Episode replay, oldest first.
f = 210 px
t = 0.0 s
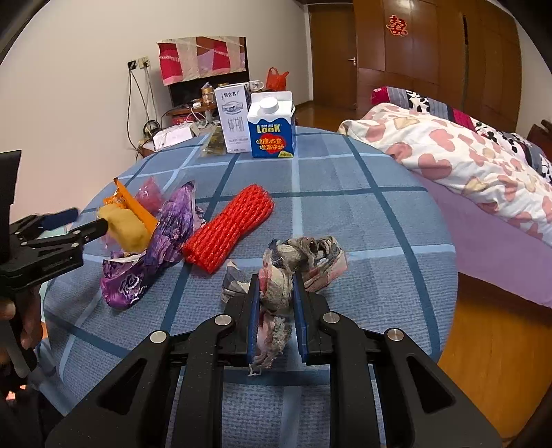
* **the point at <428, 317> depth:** 0.120m
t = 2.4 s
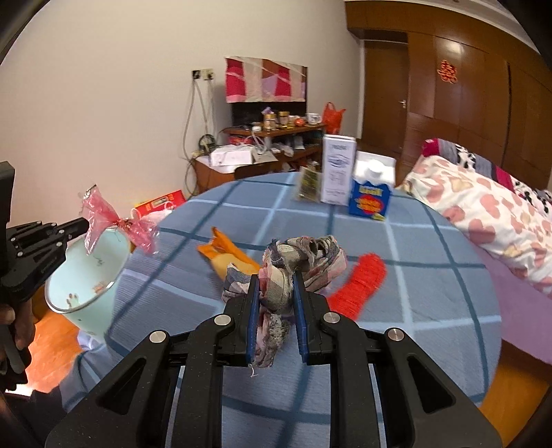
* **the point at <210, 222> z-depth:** 0.359m
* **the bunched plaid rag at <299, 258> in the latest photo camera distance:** 0.121m
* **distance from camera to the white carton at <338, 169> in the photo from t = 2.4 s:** 0.367m
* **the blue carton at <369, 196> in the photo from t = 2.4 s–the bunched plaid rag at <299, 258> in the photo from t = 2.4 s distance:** 0.282m
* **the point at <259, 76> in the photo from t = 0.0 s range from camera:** 2.132m
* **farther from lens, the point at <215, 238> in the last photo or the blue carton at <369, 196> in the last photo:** the blue carton at <369, 196> in the last photo
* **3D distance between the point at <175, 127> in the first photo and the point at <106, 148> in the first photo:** 0.537m
